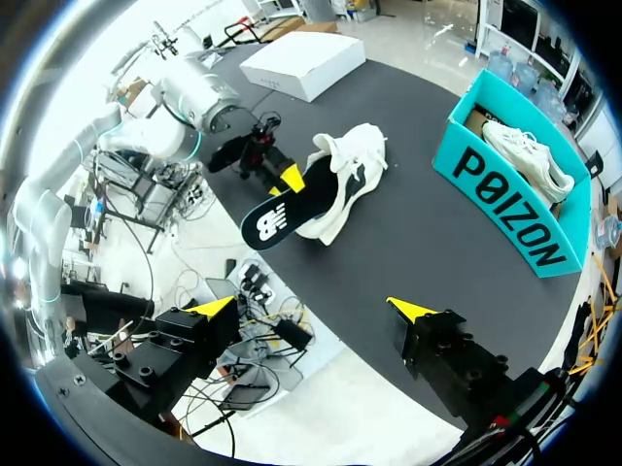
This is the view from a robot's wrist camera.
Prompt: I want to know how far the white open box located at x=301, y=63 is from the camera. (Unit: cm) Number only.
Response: 46.2

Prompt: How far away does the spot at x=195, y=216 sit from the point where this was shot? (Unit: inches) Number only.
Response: 63.1

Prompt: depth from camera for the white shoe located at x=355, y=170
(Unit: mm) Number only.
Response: 358

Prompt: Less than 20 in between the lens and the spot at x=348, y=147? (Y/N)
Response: Y

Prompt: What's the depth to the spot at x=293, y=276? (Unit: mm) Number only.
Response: 426

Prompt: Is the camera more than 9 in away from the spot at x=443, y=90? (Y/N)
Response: Y

